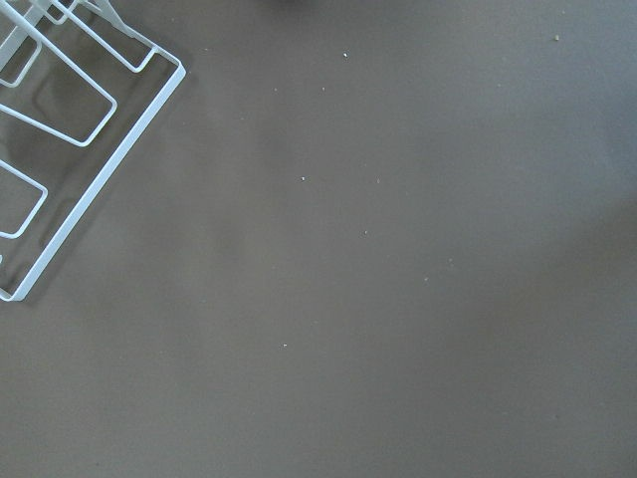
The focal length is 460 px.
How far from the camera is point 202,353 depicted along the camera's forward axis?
0.35 m

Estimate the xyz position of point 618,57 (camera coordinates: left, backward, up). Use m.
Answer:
(-0.248, -0.380, 0.153)

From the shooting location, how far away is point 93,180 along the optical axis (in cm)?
36.7

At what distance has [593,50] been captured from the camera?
1.250 ft

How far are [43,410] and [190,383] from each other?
11.2cm

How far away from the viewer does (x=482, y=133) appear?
14.65 inches

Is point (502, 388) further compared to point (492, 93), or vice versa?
point (492, 93)

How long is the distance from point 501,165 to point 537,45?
108mm

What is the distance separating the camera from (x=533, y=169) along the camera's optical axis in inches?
14.53

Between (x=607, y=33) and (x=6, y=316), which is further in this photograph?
(x=607, y=33)

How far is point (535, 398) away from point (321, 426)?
0.16 meters

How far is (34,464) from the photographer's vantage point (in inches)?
13.44

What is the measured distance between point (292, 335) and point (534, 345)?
0.18 metres

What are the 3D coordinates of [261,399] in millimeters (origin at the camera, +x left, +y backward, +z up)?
(43, -348, -119)

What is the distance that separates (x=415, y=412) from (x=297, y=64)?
0.29 meters

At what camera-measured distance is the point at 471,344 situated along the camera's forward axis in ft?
1.16

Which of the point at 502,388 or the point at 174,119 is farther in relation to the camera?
the point at 174,119

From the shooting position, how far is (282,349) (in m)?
0.35

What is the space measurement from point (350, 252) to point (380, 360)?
86mm

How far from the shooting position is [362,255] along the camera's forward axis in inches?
14.19

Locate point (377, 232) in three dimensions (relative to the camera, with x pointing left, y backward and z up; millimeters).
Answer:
(-46, -363, 7)
